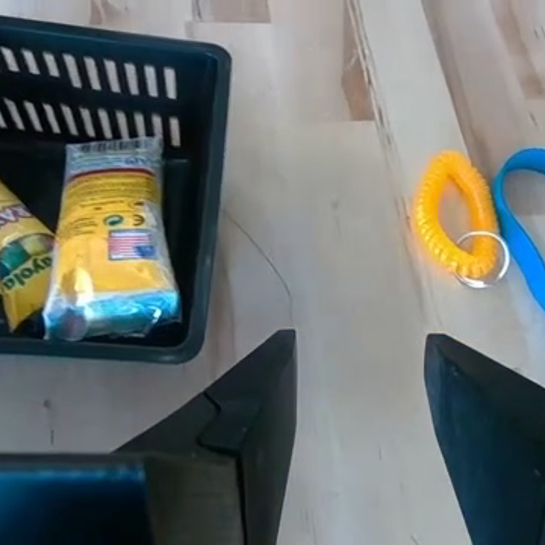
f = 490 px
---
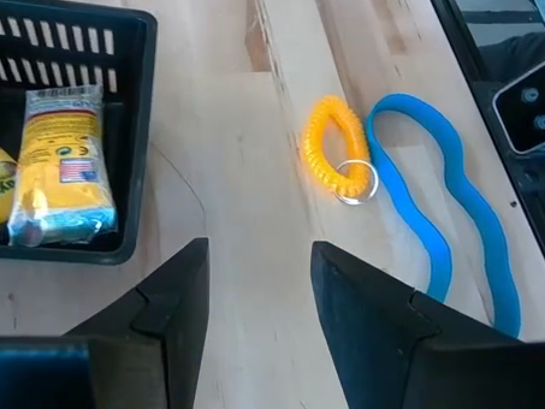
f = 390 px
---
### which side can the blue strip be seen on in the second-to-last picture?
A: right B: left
A

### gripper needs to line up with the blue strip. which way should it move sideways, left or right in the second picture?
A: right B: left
A

